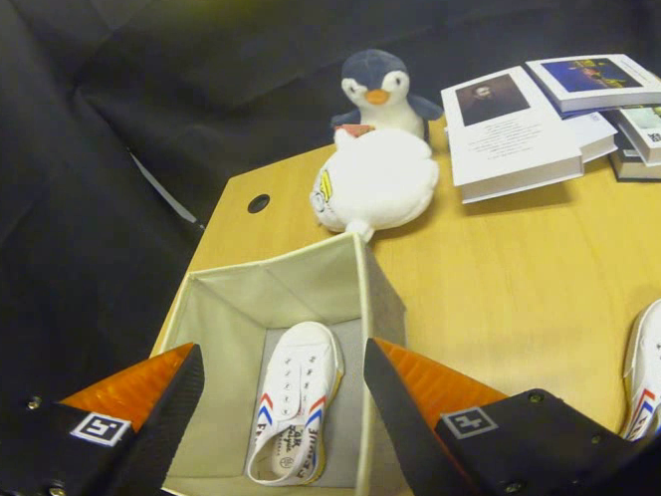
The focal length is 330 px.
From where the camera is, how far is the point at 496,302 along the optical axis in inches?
13.16

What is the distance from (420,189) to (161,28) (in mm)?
722

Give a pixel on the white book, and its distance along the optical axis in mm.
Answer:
[507,139], 363 mm

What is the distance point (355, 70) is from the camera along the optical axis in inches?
16.02

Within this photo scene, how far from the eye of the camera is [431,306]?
0.37 metres

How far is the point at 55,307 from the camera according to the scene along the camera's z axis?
2.086 ft

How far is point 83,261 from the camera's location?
2.363ft

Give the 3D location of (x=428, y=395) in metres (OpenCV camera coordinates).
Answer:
(0.036, 0.060, 0.101)

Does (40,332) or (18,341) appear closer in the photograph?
(18,341)

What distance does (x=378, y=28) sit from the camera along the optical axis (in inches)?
20.13

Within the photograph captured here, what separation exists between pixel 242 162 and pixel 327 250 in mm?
710

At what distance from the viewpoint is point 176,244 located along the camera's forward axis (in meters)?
1.00

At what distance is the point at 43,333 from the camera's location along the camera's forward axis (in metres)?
0.59

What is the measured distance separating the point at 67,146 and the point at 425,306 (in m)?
0.98

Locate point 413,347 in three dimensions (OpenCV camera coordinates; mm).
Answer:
(97, 130, 351)

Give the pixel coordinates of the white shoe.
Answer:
(293, 408)

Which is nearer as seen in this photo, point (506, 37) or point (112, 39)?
point (506, 37)

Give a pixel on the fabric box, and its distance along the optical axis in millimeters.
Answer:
[273, 273], 292 millimeters

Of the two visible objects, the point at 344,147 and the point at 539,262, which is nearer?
the point at 539,262

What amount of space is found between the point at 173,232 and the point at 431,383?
1046mm
